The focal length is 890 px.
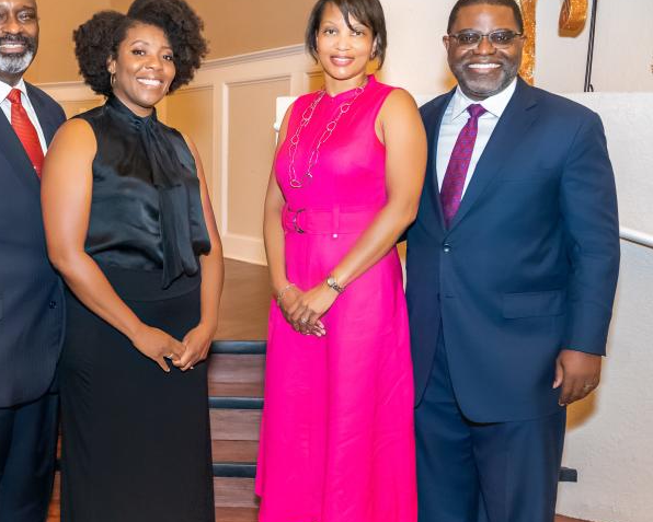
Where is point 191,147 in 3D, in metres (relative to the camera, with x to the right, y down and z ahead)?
(-0.36, -0.30, 2.35)

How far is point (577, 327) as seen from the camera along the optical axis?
211 centimetres

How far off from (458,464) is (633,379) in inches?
32.7

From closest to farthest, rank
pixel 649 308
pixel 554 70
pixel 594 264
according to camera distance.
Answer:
pixel 594 264
pixel 649 308
pixel 554 70

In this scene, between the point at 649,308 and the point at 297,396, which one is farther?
the point at 649,308

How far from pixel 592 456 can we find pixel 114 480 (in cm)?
161

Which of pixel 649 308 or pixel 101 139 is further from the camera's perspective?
pixel 649 308

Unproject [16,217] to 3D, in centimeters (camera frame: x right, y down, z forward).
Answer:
(-74, -10, 212)

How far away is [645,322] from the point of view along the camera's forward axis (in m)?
2.82

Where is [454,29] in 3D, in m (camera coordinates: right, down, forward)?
(0.30, -0.56, 2.14)

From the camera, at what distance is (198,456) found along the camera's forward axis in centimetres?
229

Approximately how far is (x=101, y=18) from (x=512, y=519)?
62.6 inches

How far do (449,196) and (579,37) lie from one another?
1671mm

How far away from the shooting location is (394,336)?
223cm

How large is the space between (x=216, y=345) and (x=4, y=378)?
4.55 feet

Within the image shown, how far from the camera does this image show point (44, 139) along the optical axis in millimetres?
2307

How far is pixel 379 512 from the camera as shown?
7.49 feet

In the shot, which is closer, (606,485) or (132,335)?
(132,335)

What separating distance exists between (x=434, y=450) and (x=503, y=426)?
8.6 inches

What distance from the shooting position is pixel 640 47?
3531 mm

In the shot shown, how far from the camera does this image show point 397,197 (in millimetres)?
2135

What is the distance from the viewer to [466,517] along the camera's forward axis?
93.1 inches

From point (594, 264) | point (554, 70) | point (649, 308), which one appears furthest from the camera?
point (554, 70)
